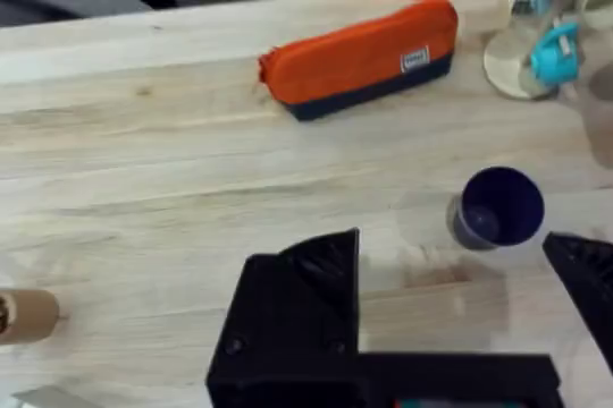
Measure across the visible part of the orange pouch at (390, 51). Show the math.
Physical size ≈ 23.1 cm
Endpoints: (270, 91), (456, 30)
Size in pixels = √((456 - 270)² + (91 - 30)²) = 196 px
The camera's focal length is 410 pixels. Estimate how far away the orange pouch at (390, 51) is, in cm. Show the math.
Depth = focal length · physical size / size in pixels = 410 · 23.1 / 196 = 48.3 cm
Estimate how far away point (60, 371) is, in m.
0.465
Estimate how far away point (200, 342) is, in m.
0.465
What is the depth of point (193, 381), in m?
0.455
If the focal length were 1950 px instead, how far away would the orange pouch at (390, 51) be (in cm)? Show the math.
Depth = focal length · physical size / size in pixels = 1950 · 23.1 / 196 = 229.8 cm
